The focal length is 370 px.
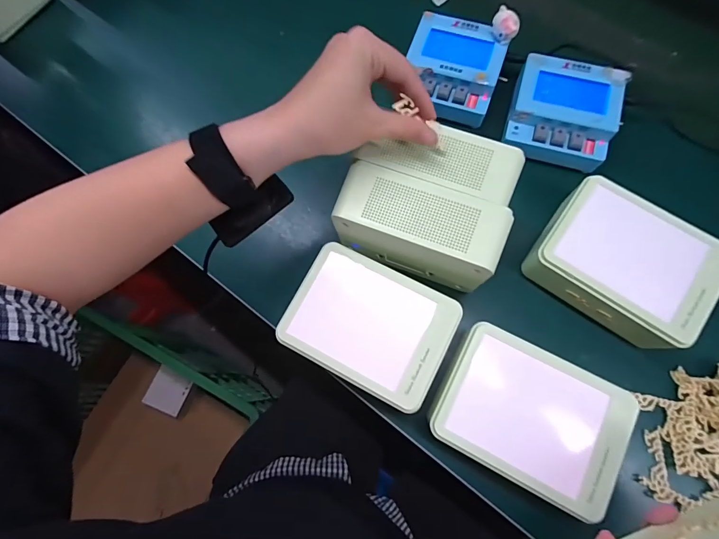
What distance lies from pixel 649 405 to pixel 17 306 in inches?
18.98

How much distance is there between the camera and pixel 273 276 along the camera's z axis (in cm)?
40.6

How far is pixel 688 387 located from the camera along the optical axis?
0.330 metres

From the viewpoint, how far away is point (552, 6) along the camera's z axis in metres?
0.487

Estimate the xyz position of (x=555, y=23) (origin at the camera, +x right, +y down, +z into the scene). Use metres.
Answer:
(0.258, -0.324, 0.483)

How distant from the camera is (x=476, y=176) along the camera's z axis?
296 millimetres

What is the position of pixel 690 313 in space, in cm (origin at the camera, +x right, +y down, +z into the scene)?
(27.5, 3.6, 30.4)

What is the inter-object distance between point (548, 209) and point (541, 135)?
7.8 cm

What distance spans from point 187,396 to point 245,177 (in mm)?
804

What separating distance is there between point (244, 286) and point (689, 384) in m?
0.436

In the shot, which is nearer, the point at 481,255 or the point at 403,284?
the point at 481,255

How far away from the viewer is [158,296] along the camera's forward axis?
102.0cm

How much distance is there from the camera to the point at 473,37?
40.2 cm

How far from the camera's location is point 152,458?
0.847 meters

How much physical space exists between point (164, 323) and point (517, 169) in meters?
1.039

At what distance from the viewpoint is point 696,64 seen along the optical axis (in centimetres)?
43.3

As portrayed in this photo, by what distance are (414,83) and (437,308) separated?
0.587 feet

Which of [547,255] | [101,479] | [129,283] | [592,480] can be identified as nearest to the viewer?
[592,480]

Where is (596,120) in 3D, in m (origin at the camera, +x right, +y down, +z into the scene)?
(0.237, -0.148, 0.365)

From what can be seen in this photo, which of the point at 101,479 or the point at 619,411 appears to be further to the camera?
the point at 101,479

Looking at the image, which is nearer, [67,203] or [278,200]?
[67,203]

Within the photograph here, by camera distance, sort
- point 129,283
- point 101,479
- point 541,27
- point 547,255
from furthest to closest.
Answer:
point 129,283, point 101,479, point 541,27, point 547,255

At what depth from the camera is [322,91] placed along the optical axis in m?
0.246
